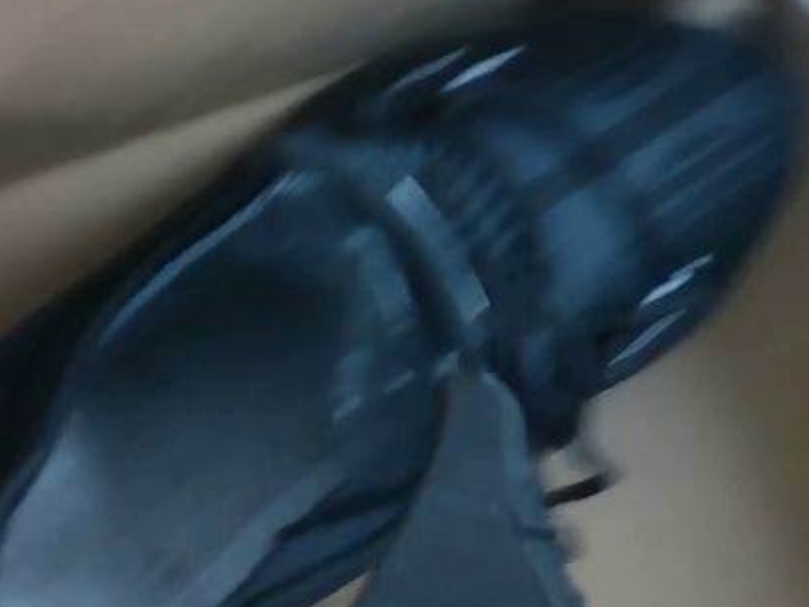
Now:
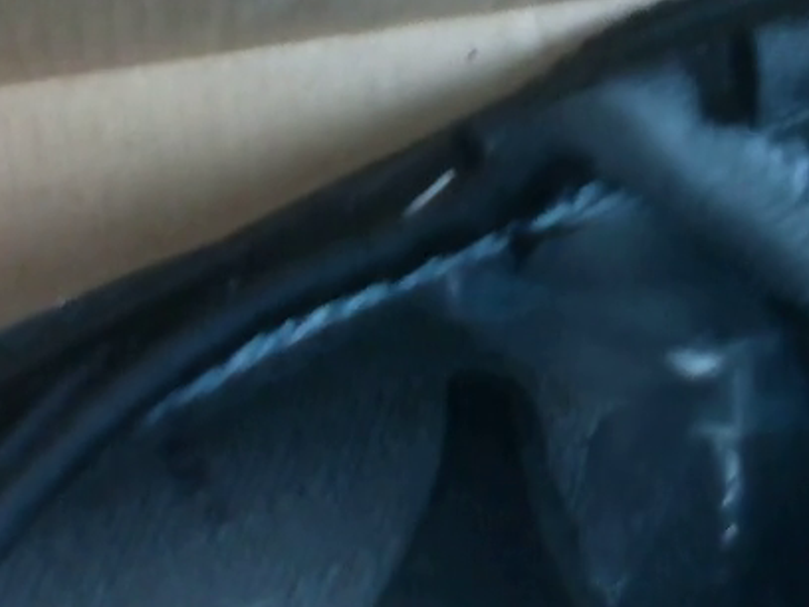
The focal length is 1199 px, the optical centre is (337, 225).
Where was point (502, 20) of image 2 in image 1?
[250, 106]
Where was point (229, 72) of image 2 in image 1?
[101, 163]
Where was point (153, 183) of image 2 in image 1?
[71, 233]
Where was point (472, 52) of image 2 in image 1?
[237, 126]
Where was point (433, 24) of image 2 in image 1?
[211, 115]
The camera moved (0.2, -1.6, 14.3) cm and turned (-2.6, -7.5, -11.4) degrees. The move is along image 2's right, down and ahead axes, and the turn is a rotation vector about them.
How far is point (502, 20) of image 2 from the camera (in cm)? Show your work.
Same point in image 1: (250, 106)
Lens distortion: small
Corrected for the turn = (250, 106) rotated by (2.6, 7.5, 11.4) degrees = (437, 52)
Parallax in x = 437 - 502 = -65 px
Pixels from centre = 437 - 337 = 100 px
Depth = (focal length · move right - pixels from centre · move ahead) / parallax = (1199 · 0.2 - 100 · 14.3) / (-65) = (239.8 - 1430) / (-65) = -1190.2 / (-65) = 18.3 cm
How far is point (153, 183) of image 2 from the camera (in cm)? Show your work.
Same point in image 1: (71, 233)
Lens distortion: small
Corrected for the turn = (71, 233) rotated by (2.6, 7.5, 11.4) degrees = (240, 143)
Parallax in x = 240 - 153 = 87 px
Pixels from centre = 240 - 337 = -97 px
Depth = (focal length · move right - pixels from centre · move ahead) / parallax = (1199 · 0.2 - (-97) · 14.3) / 87 = (239.8 - (-1387.1)) / 87 = 1626.9 / 87 = 18.7 cm
